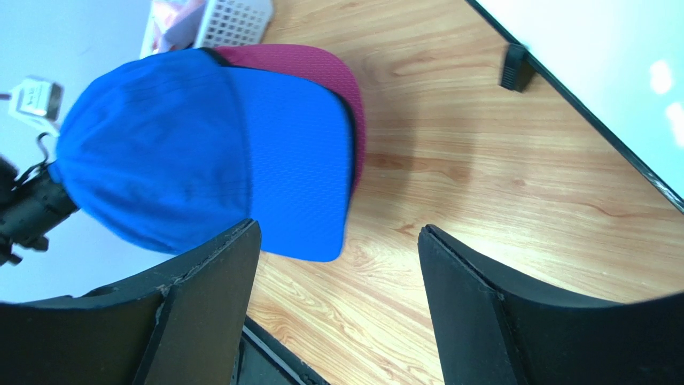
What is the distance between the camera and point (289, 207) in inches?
9.82

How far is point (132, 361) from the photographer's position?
0.063 meters

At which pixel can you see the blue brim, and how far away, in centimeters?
(297, 160), 24.5 centimeters

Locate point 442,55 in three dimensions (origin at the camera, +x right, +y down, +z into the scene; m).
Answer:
(0.095, -0.123, 0.311)

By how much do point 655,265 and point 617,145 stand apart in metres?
0.075

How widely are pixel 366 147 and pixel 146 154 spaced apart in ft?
0.700

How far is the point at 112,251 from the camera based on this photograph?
2.527 feet

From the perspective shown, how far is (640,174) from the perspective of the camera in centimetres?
20.8

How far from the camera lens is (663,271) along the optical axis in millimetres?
199

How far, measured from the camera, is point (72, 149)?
0.244 metres

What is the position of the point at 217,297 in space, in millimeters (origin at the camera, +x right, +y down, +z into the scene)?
(-36, 32, 102)

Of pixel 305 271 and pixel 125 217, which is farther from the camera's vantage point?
pixel 305 271

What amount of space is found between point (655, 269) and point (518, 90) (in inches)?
5.59

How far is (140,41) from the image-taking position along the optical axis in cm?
73.7

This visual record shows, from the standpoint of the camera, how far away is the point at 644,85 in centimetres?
17.9

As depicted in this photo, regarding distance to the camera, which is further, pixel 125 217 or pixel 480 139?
pixel 480 139

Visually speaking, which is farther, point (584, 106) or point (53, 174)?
point (53, 174)

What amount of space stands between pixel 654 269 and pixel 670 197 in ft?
0.152
